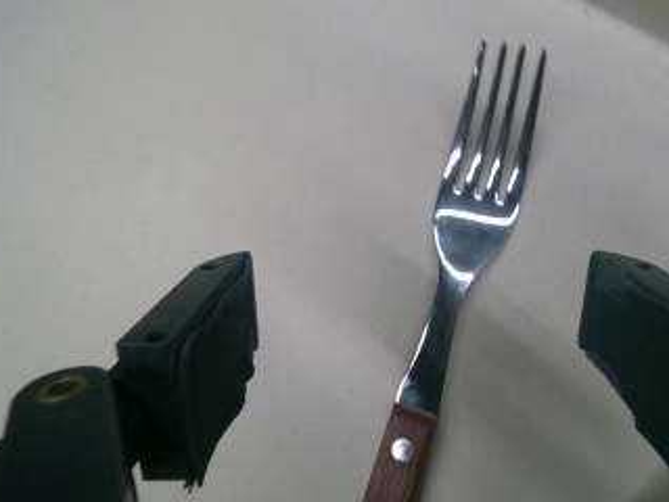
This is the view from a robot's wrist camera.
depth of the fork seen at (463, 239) Approx. 14.1cm.
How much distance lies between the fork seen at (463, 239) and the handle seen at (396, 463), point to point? Approx. 7.1cm.
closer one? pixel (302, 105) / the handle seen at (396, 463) The handle seen at (396, 463).
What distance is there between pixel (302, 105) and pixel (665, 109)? Approx. 11.9cm.
